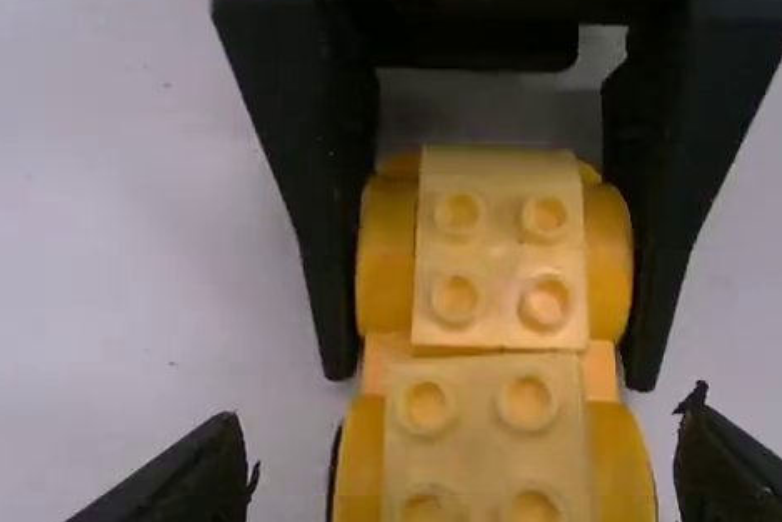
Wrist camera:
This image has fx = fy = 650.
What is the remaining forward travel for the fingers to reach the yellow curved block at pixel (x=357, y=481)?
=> 0.9 cm
